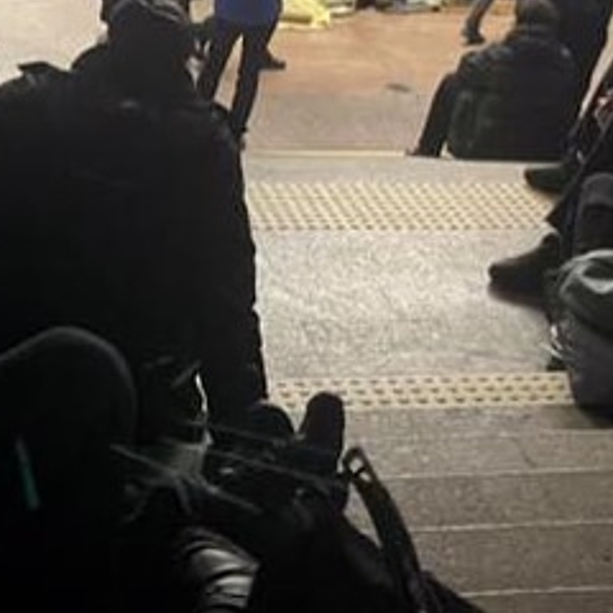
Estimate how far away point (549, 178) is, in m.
7.754
